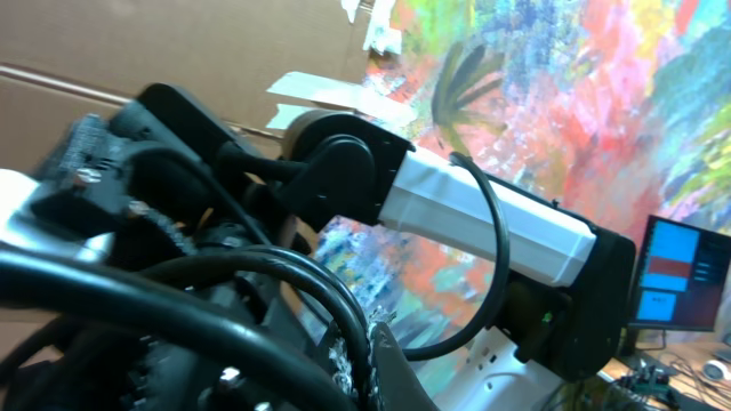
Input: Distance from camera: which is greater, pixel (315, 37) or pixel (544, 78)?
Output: Pixel (544, 78) is deeper.
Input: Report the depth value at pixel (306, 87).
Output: I'd say 74.5 cm.
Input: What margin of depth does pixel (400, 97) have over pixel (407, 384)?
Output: I'd say 77.2 cm.
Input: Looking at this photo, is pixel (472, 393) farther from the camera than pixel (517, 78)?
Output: No
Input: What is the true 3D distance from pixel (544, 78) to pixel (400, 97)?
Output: Best guess: 41.9 cm.
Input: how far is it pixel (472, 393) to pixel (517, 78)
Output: roughly 83.4 cm
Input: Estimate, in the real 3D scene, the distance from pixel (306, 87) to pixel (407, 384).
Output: About 74.5 cm apart.
